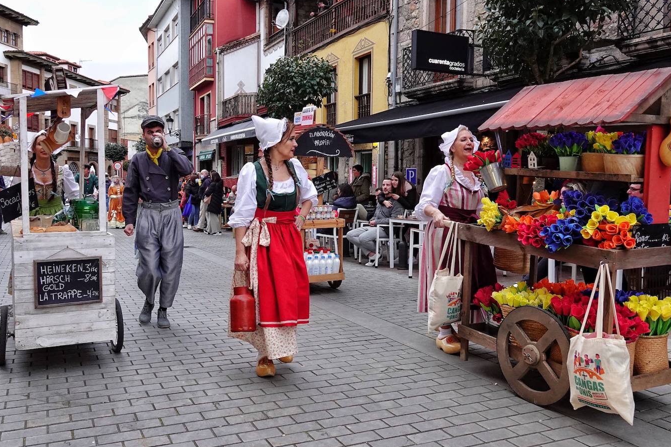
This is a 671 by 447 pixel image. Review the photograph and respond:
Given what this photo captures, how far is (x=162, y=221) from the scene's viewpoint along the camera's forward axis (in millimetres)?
5594

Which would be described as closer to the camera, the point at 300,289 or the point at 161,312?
the point at 300,289

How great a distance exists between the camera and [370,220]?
33.8 feet

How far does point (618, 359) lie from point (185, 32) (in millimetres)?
34464

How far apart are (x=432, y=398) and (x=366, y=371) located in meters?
0.68

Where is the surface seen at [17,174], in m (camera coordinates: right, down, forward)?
(-2.56, -0.40, 4.89)

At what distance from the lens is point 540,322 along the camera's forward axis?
3.85m

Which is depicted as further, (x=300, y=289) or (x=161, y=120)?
(x=161, y=120)

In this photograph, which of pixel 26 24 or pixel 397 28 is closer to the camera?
pixel 397 28

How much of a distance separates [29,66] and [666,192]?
5141 cm

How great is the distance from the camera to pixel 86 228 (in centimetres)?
478

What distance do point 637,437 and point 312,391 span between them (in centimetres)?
199

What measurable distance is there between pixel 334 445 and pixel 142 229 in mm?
3085

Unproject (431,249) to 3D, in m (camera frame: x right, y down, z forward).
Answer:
(0.81, 0.22, 5.11)

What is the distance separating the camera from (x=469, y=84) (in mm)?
11997

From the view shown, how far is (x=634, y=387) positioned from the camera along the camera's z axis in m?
3.57

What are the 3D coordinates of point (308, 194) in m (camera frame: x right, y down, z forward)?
(-0.21, -0.23, 4.64)

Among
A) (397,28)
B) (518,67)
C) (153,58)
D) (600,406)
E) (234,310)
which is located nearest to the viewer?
(600,406)

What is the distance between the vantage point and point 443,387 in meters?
4.22

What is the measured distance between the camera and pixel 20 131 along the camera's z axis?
4.43 meters

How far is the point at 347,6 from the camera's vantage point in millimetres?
17070

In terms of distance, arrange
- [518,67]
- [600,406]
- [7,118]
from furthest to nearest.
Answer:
1. [518,67]
2. [7,118]
3. [600,406]

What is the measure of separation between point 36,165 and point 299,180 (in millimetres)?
2436
